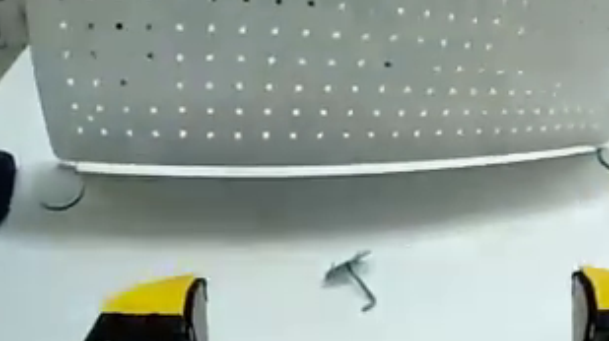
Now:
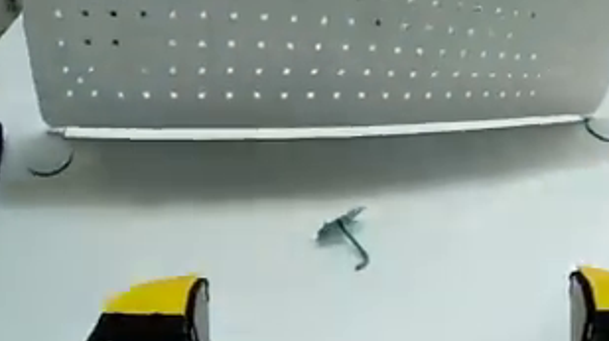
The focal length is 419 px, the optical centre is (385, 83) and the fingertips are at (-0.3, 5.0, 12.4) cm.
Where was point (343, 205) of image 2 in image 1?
[350, 246]
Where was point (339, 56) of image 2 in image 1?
[349, 96]
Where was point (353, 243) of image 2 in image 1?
[360, 285]
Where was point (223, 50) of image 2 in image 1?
[231, 91]
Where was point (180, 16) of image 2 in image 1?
[187, 58]
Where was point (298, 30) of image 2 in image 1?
[306, 71]
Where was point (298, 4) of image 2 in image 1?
[306, 46]
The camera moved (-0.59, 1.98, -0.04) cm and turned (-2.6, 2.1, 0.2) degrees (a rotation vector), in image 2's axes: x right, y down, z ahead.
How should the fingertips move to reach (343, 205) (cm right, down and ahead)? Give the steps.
Match in image 1: (350, 246)
Lens distortion: too large to triangulate
Estimated depth ≈ 34.6 cm
Right of the camera ≈ -3.6 cm
Down from the camera ≈ 10.4 cm
Offset = (right, down, depth) − fingertips = (-3.6, 10.4, 34.6) − (-0.3, 5.0, 12.4) = (-3.3, 5.4, 22.2) cm
Would closing now pinch that exact spot? no
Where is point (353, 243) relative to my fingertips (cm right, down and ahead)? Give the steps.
Match in image 1: (360, 285)
Lens distortion: too large to triangulate
Estimated depth ≈ 31.2 cm
Right of the camera ≈ -2.5 cm
Down from the camera ≈ 12.6 cm
Offset = (right, down, depth) − fingertips = (-2.5, 12.6, 31.2) − (-0.3, 5.0, 12.4) = (-2.2, 7.6, 18.8) cm
Would closing now pinch that exact spot? no
